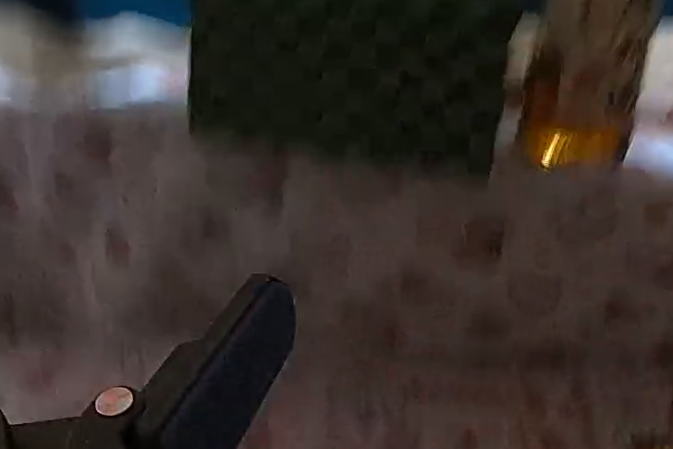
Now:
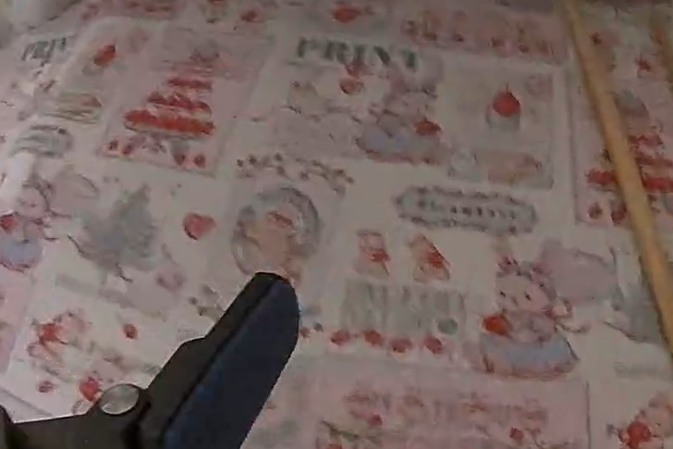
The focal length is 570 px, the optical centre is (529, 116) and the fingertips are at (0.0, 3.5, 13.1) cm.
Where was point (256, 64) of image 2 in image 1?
[299, 405]
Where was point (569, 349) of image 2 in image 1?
out of view
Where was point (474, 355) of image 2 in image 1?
out of view
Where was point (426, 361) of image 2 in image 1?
out of view
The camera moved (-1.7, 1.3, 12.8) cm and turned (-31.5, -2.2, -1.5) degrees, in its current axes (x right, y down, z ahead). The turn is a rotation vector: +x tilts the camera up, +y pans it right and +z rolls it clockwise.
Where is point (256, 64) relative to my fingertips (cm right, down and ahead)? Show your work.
In image 1: (299, 405)
Lens distortion: too large to triangulate
Depth: about 20.6 cm
Right of the camera: about -10.8 cm
Down from the camera: about -2.1 cm
Offset = (right, down, depth) - fingertips = (-10.8, -2.1, 20.6) - (0.0, 3.5, 13.1) = (-10.8, -5.6, 7.5) cm
Between the fingers? no
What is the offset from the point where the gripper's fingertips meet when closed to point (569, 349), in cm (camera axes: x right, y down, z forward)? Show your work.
In image 1: out of view, so can't triangulate
Depth: about 15.1 cm
Right of the camera: about 1.2 cm
Down from the camera: about 6.6 cm
Offset = (right, down, depth) - fingertips = (1.2, 6.6, 15.1) - (0.0, 3.5, 13.1) = (1.2, 3.1, 2.0) cm
Between the fingers? no
